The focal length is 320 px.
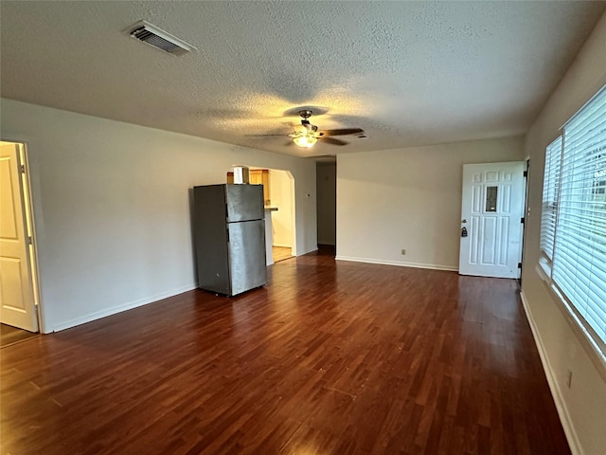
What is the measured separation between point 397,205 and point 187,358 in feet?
15.9

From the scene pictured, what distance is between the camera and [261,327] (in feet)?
11.3

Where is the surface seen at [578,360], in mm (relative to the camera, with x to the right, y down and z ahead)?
(1574, 761, 1821)

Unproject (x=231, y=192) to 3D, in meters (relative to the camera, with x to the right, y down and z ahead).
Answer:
(-0.99, -0.48, 4.40)

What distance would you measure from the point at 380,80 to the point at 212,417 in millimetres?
2741

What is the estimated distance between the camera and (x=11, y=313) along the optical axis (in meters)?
3.55

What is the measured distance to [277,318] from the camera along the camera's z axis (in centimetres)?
371

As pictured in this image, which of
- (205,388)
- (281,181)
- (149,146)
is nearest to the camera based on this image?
(205,388)

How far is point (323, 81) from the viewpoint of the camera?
256 cm

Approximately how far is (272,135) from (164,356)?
9.51 ft

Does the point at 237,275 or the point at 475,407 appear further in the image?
the point at 237,275

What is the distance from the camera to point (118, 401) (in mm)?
2230

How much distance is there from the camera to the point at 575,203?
2.10 metres

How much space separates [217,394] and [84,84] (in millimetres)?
2681

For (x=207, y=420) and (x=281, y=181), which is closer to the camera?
(x=207, y=420)

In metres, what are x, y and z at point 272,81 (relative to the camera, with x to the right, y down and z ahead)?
(-0.25, -1.18, 2.56)

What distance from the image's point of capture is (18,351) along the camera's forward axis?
9.79ft

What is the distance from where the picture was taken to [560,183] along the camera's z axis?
8.07 ft

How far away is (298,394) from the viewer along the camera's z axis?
2277 mm

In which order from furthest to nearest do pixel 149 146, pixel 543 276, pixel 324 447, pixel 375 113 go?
pixel 149 146 > pixel 375 113 > pixel 543 276 > pixel 324 447

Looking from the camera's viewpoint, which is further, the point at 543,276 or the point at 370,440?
the point at 543,276

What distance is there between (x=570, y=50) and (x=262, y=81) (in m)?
2.12

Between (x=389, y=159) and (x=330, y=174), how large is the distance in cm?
292
